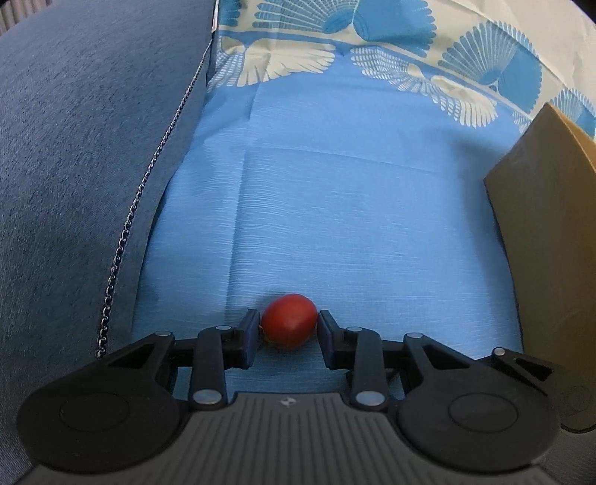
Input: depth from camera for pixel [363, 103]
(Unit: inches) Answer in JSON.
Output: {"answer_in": 11.1}
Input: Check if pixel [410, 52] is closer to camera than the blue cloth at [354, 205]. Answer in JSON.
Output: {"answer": false}
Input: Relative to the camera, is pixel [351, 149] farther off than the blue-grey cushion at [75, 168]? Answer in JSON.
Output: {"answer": true}
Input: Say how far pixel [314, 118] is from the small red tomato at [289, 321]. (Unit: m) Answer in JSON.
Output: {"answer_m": 0.207}
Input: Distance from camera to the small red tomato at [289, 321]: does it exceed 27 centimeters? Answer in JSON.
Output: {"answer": false}
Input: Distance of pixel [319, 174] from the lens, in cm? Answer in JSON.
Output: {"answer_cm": 23.1}
